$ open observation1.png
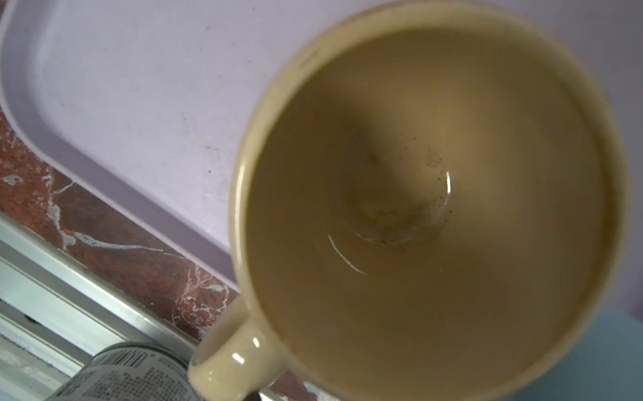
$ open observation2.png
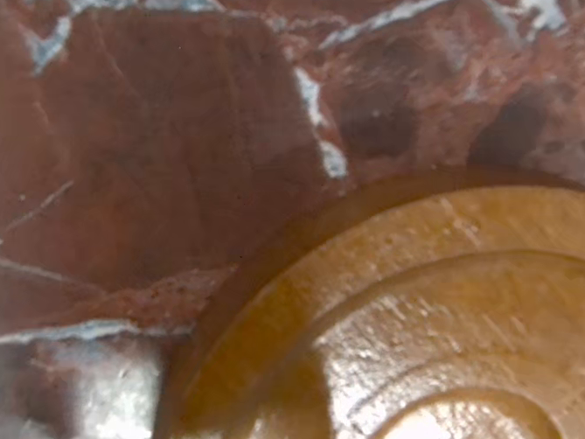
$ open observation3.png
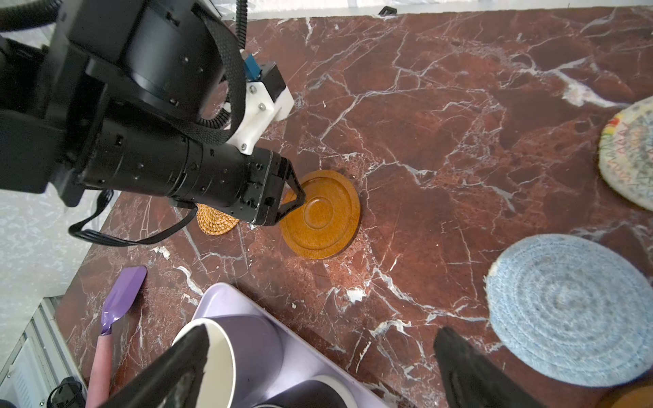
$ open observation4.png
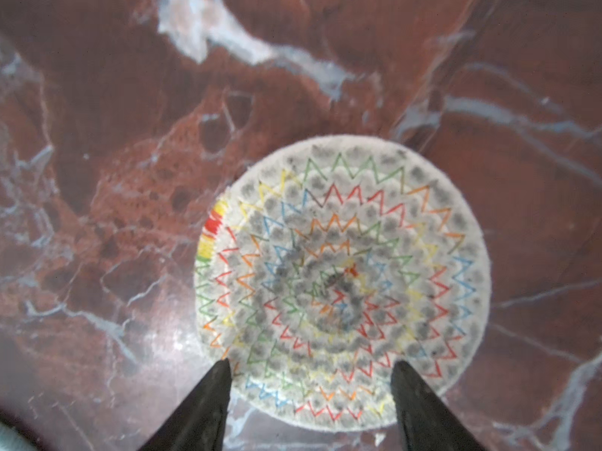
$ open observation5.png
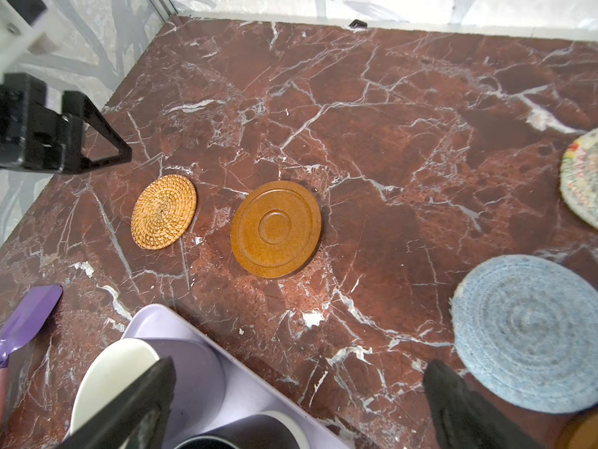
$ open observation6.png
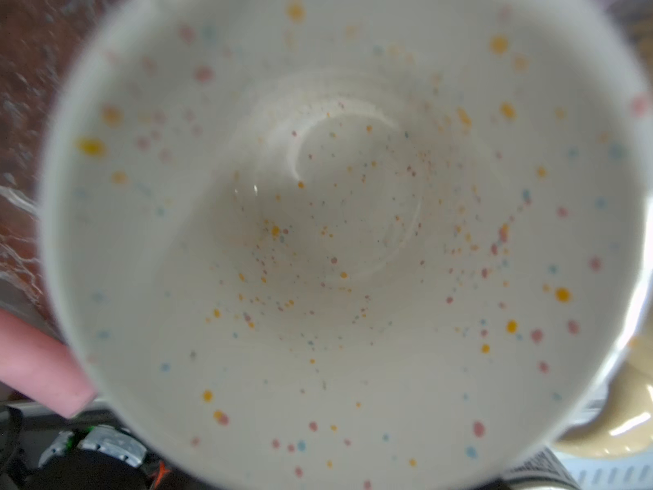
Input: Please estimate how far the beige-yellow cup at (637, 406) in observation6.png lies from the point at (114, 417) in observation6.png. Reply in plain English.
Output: Straight line: 25.0 centimetres.
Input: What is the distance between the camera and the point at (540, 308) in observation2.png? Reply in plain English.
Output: The point at (540, 308) in observation2.png sits about 10.3 centimetres away.
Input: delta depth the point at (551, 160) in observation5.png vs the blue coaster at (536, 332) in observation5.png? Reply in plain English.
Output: Close to 4.4 centimetres.
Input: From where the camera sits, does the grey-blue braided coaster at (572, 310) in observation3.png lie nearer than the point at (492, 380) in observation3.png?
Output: no
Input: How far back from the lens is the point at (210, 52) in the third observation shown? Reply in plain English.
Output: It's roughly 13.4 centimetres from the lens.
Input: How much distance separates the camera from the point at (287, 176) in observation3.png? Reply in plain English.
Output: It's roughly 23.8 centimetres from the lens.
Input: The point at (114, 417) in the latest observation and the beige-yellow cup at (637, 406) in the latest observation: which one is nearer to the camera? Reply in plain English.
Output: I'd say the beige-yellow cup at (637, 406) in the latest observation.
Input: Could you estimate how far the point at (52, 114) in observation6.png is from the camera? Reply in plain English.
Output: Approximately 12.3 centimetres.
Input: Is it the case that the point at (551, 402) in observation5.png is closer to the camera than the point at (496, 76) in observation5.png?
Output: yes
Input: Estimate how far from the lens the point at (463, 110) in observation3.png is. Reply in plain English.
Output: 26.7 centimetres, roughly.
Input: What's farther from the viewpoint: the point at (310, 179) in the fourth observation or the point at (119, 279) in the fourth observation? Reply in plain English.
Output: The point at (119, 279) in the fourth observation, I'd say.
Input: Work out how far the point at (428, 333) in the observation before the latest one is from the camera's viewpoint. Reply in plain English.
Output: Roughly 22.0 centimetres from the viewpoint.
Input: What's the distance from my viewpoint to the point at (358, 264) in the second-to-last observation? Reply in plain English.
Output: I'd say 25.6 centimetres.
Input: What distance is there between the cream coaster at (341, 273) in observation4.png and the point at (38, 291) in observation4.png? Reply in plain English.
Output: Straight line: 12.8 centimetres.
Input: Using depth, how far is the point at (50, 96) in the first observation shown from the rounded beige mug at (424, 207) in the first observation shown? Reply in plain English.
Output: Around 17.2 centimetres, point to point.
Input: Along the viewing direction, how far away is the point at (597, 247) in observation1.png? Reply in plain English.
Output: Somewhere near 6.6 centimetres.
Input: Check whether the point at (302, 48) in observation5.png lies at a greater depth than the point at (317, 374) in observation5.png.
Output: yes
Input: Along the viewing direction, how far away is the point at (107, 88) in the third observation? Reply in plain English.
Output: 11.9 centimetres or so.
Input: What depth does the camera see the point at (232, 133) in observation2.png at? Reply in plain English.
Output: I'd estimate 9.3 centimetres.
